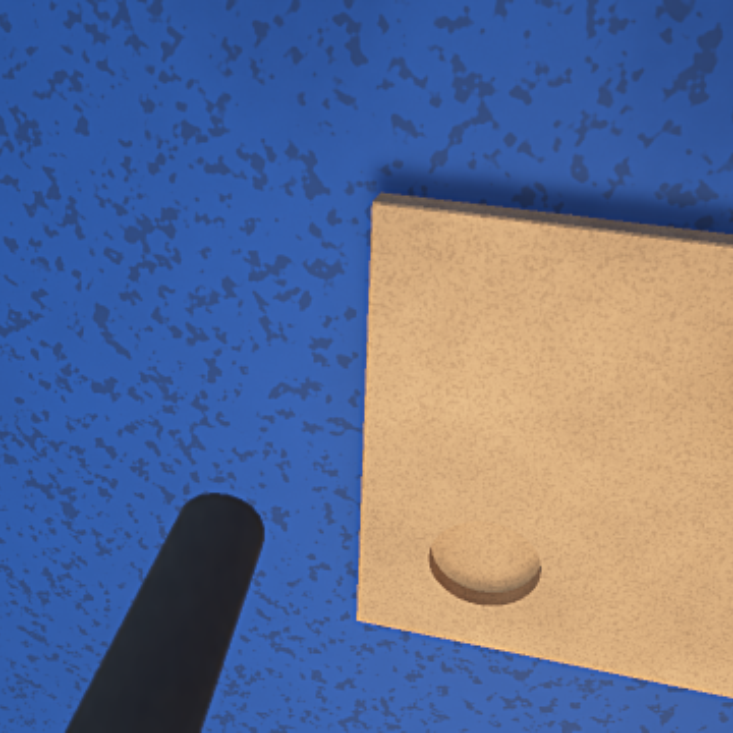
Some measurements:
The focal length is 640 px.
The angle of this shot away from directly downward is 32°.
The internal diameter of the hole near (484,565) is 1.2 inches.
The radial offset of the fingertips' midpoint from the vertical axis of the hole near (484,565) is 2.7 inches.
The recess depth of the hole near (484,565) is 0.2 inches.
